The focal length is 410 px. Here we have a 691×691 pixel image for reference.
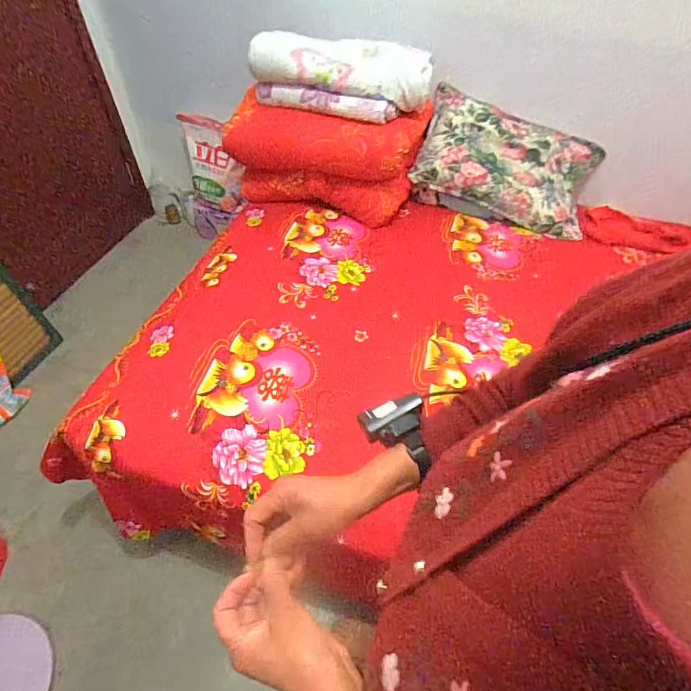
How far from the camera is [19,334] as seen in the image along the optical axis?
1.424m

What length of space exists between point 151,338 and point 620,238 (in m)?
1.547

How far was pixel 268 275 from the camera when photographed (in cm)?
121.3

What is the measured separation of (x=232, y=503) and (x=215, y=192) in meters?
1.396

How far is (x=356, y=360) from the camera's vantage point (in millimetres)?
1041

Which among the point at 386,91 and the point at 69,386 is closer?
the point at 386,91

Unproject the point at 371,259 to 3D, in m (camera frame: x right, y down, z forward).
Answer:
(0.081, -0.269, 1.285)

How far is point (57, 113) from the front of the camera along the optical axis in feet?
5.372

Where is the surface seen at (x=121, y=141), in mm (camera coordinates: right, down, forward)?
(-1014, -922, 1849)

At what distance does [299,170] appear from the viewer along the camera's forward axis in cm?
133.2

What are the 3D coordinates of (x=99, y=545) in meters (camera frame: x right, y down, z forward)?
(-0.735, 0.600, 1.204)

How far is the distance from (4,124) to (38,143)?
0.117 metres

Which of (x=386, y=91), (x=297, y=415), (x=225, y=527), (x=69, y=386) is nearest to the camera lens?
(x=297, y=415)

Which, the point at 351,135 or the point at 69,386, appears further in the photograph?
the point at 69,386

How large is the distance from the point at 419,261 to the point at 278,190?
53.6 cm

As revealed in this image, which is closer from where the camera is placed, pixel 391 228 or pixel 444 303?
pixel 444 303

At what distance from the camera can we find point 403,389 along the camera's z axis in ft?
3.347

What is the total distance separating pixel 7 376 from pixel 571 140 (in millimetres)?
2104

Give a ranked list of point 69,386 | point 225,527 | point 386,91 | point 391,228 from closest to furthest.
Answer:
point 225,527
point 386,91
point 391,228
point 69,386

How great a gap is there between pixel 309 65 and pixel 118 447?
1.121 meters

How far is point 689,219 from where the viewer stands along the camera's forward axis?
1.557 meters

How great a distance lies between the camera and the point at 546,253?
1374 mm

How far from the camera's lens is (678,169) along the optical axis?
150.6cm
